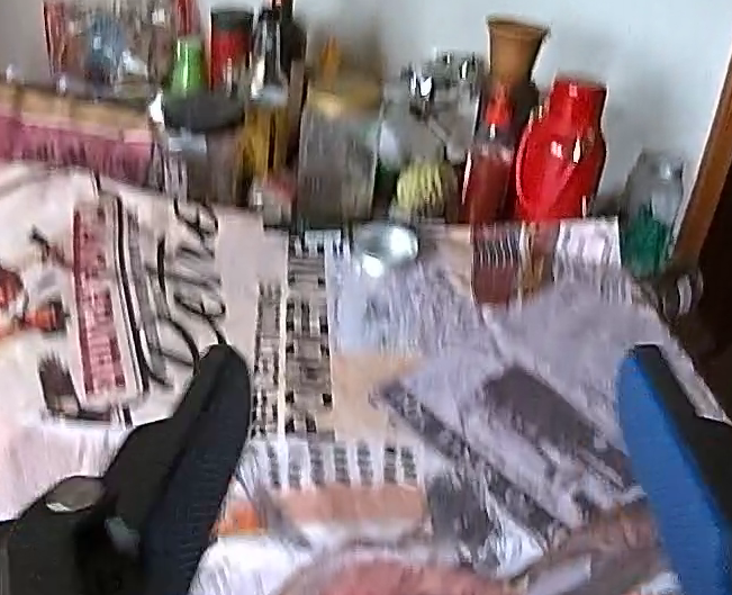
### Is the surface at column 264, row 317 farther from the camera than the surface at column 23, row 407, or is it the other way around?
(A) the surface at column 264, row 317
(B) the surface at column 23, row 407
(A)

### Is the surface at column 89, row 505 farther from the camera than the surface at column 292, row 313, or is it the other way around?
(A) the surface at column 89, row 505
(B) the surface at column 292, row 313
(B)

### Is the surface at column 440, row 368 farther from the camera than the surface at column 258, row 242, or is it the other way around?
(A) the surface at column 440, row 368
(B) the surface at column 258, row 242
(B)

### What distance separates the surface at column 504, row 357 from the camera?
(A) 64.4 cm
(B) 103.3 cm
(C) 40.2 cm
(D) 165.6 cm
(A)

